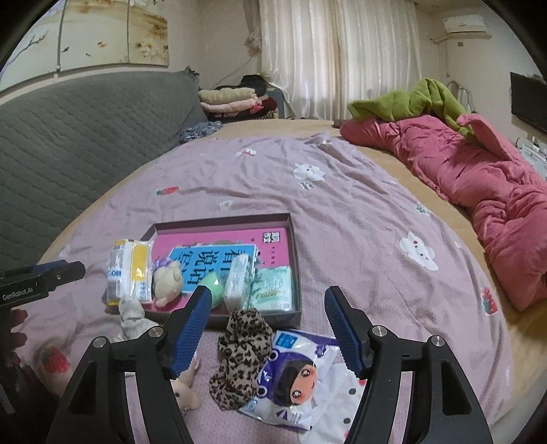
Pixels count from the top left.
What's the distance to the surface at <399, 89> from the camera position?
77.6 inches
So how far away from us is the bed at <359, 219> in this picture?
16.0 inches
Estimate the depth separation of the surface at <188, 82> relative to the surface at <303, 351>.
45.2 inches
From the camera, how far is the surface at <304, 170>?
23.8 inches
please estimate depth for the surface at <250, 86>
83.2 inches
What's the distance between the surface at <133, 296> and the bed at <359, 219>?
16.5 inches
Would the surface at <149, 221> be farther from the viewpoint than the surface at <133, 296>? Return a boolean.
True
